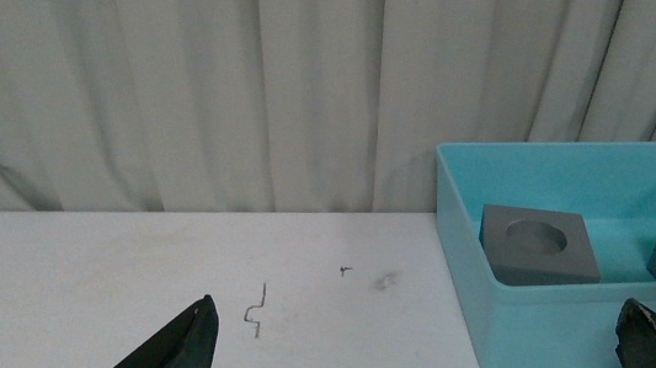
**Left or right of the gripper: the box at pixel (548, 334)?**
Right

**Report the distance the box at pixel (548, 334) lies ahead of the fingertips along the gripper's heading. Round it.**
19cm

